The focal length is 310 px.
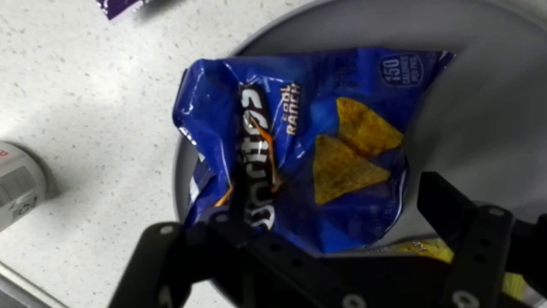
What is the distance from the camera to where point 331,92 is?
5.89 inches

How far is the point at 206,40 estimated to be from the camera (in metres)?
0.18

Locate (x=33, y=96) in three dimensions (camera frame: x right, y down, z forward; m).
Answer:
(-0.163, -0.036, 0.210)

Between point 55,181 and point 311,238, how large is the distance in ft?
0.65

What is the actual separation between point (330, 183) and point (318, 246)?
0.127 ft

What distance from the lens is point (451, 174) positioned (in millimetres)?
198

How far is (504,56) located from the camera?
16.2 cm

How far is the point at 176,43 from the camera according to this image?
0.18 m

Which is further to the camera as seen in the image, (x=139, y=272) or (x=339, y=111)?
(x=339, y=111)

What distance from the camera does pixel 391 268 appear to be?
89 millimetres

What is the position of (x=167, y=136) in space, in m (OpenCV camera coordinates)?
(-0.073, -0.010, 0.211)

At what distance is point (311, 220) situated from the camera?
0.561 ft

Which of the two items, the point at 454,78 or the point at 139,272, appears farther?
the point at 454,78

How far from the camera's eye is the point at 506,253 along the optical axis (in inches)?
3.37

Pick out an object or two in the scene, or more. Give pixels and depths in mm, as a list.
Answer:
- blue chip bag [308, 141]: 147 mm
- gray plate [491, 94]: 175 mm

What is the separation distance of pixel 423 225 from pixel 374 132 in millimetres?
104

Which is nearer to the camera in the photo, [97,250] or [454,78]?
[454,78]

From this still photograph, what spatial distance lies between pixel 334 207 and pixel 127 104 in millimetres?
148
